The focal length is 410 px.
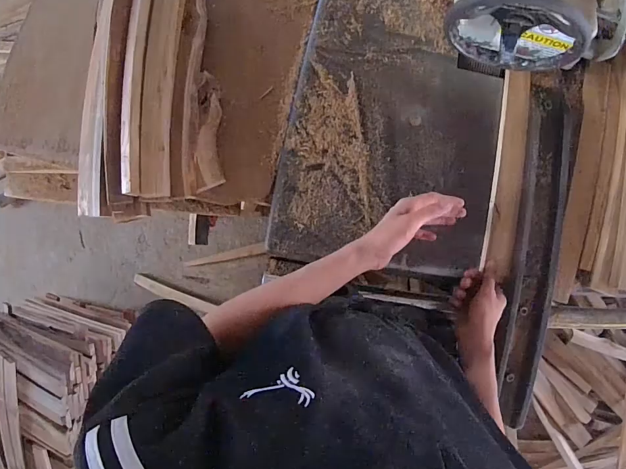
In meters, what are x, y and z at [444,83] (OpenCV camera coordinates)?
(0.221, -0.257, 0.630)

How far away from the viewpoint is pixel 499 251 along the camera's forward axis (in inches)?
23.56

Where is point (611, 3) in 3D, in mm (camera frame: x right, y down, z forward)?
(465, -360, 431)

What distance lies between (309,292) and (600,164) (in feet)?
1.809

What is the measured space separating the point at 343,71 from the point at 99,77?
0.455 metres

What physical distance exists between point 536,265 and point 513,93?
299mm

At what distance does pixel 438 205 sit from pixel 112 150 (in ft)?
1.718

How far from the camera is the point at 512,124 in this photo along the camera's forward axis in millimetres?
594

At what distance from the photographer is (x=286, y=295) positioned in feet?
1.561

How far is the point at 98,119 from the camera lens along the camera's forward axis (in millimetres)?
624

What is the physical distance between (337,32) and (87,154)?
0.501 m

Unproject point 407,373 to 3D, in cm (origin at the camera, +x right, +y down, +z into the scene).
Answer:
(8.0, 12.8, 34.3)

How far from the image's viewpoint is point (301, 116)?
0.648 metres

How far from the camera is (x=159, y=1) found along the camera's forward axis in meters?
0.626

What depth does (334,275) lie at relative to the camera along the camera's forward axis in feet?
1.649

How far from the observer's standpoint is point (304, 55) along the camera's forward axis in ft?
2.131

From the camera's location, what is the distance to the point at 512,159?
23.31 inches
